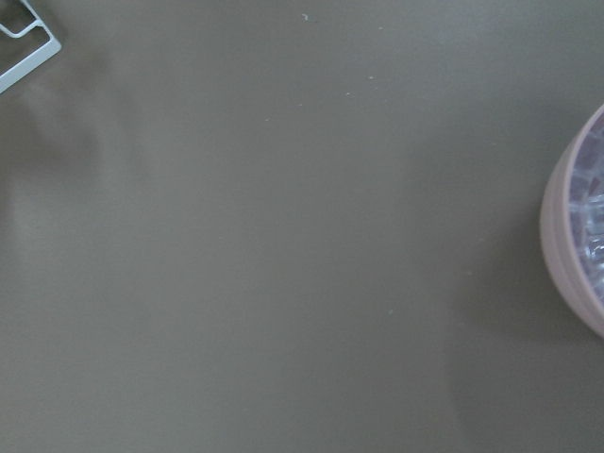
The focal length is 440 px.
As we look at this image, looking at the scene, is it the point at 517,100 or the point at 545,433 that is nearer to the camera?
the point at 545,433

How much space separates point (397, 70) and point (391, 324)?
0.725 ft

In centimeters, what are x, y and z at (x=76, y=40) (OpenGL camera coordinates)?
(-20.7, 17.3, -40.1)

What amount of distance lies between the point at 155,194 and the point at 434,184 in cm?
23.6

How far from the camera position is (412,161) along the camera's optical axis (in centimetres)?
37.4

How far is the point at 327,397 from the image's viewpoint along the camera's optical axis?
0.340 meters

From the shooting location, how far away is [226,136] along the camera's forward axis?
381mm

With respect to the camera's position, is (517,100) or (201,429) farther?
(517,100)

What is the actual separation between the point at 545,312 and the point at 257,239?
238 millimetres

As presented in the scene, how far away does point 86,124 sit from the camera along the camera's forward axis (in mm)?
386

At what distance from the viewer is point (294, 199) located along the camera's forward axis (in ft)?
1.212

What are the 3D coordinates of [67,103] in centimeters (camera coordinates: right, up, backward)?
(-20.9, 11.2, -38.9)

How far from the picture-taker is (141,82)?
0.392m

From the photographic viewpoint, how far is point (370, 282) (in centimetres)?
35.5

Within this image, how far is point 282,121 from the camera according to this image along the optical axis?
0.383m

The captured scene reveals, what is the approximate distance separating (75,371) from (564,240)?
370 mm

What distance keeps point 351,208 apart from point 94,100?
246mm

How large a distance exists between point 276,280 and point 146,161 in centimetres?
15.2

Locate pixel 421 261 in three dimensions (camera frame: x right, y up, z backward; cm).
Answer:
(9.7, -2.7, -35.8)

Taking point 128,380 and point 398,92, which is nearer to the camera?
point 128,380

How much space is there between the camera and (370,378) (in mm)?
342
